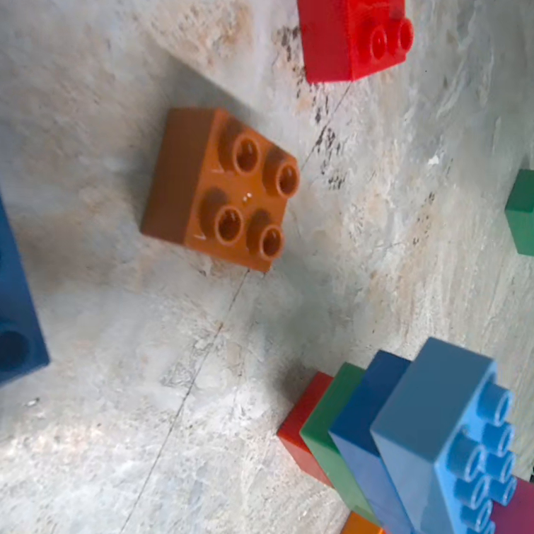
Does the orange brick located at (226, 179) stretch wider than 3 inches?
no
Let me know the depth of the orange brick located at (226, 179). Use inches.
5 inches
